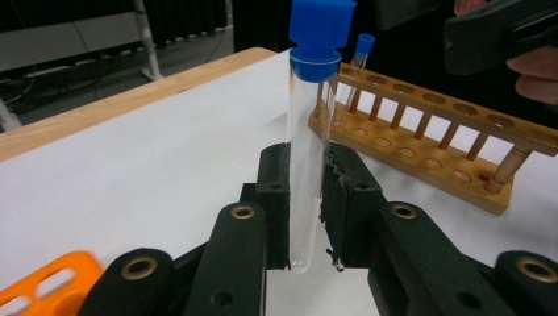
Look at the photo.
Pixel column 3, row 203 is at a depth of 10 inches.
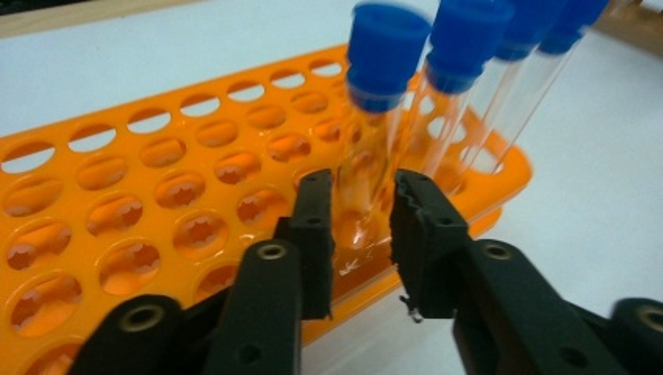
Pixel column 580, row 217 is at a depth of 7 inches.
